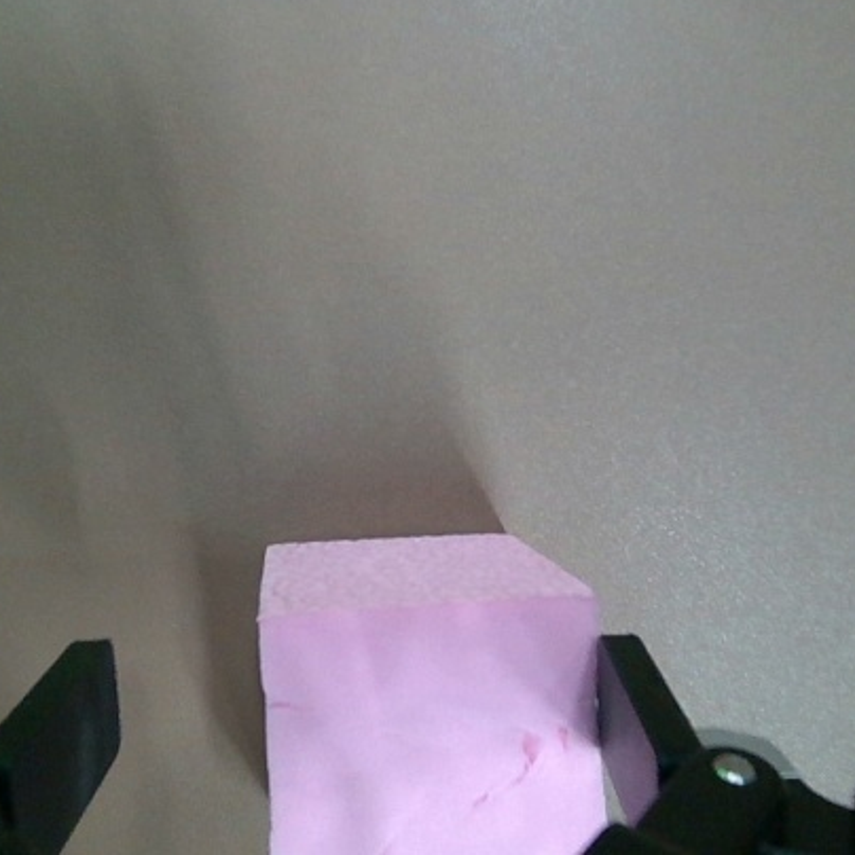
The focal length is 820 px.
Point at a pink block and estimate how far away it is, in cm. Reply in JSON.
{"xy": [430, 663], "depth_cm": 14.2}
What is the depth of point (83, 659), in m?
0.138
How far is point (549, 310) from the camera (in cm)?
20.7
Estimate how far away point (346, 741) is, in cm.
14.0
